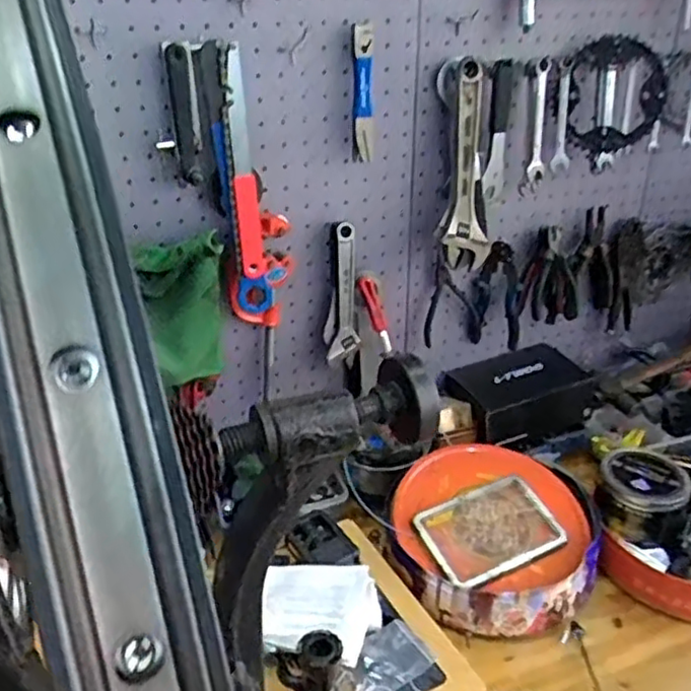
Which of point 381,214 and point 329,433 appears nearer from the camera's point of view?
point 329,433

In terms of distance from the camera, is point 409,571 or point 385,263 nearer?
point 409,571

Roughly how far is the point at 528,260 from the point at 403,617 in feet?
1.991

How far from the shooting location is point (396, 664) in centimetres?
77.7

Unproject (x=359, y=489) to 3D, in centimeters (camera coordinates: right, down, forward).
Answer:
(2.3, 22.9, 107.7)

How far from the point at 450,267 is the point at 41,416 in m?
0.969

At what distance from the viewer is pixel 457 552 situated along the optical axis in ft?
3.035

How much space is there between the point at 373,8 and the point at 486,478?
2.215ft

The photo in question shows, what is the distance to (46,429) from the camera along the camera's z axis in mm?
118

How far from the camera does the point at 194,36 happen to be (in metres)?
0.818

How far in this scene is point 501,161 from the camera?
1022 mm

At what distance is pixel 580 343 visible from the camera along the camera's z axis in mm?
1300

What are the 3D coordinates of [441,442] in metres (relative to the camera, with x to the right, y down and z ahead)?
(0.157, 0.158, 1.103)

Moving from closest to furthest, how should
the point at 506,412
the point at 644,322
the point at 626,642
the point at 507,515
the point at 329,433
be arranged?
the point at 329,433
the point at 626,642
the point at 507,515
the point at 506,412
the point at 644,322

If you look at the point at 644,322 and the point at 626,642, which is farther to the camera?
the point at 644,322

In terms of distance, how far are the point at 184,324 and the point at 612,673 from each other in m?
0.711

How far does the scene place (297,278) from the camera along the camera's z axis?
3.366 ft

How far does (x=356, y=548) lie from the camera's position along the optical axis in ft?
3.020

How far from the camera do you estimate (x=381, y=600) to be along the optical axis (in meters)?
0.851

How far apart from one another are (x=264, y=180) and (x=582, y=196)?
549mm

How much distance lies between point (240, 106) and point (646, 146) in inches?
26.53

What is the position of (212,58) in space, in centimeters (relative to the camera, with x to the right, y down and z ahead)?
(-15.9, -34.3, 80.2)

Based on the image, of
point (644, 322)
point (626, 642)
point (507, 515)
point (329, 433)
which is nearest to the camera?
point (329, 433)
